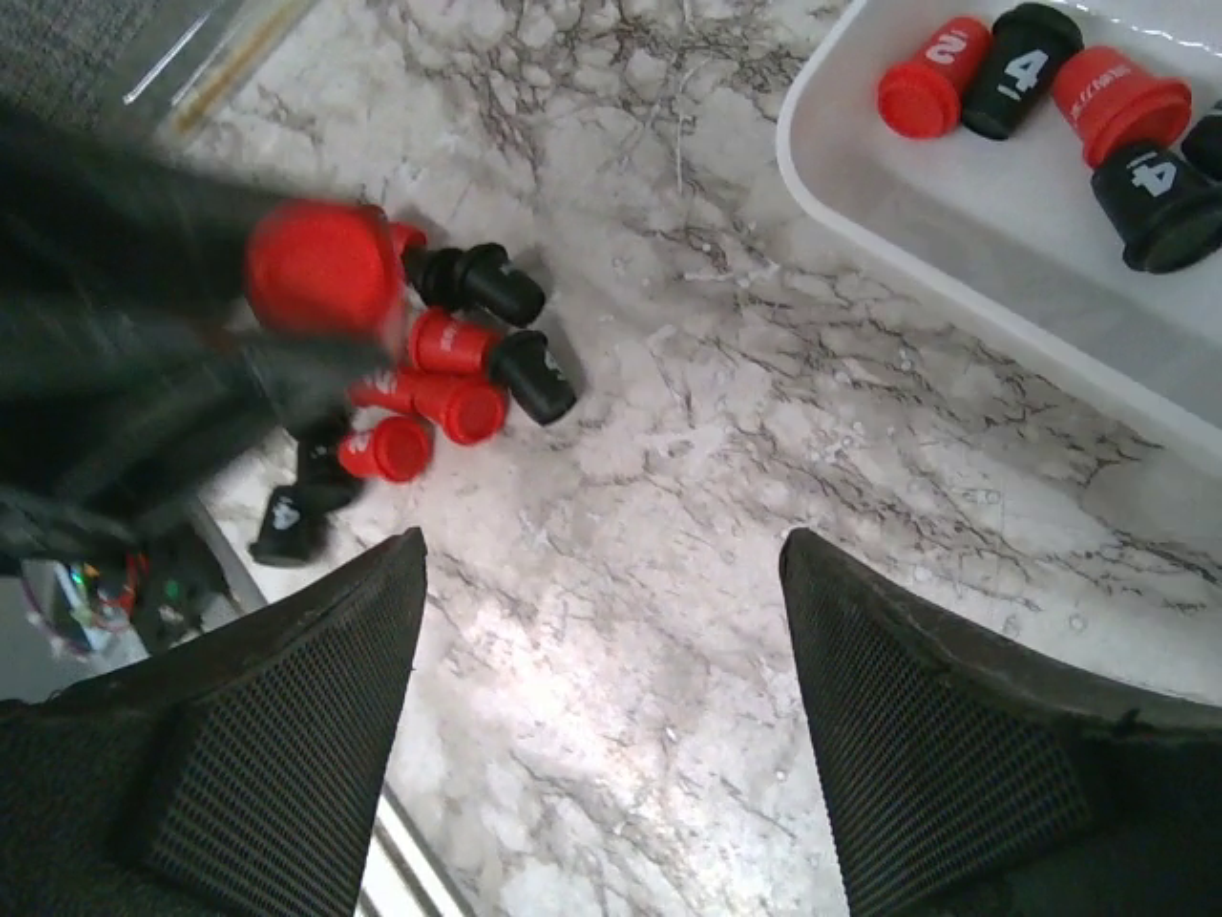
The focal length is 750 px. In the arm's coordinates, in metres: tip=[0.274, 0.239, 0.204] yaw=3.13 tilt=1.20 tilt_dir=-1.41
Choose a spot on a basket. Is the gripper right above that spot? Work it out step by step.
Basket: at (841, 155)
Spot straight below the gripper: (788, 623)
Offset right in the picture ≈ 0.044 m
Offset up in the picture ≈ 0.200 m
Picture right, in the arm's axes = (cos(yaw), sin(yaw)) = (cos(3.13), sin(3.13)) = (-1.000, 0.012)
Picture up, in the arm's axes = (-sin(yaw), cos(yaw)) = (-0.012, -1.000)
Move = offset right * picture right + offset up * picture up = 0.044 * (-1.000, 0.012) + 0.200 * (-0.012, -1.000) = (-0.046, -0.199) m
Goal = tip + move = (0.274, 0.239) + (-0.046, -0.199) = (0.228, 0.040) m
Length of the move = sqrt((-0.046)^2 + (-0.199)^2) = 0.204 m
Lined up (within 0.02 m)? 0.204 >= 0.02, so no
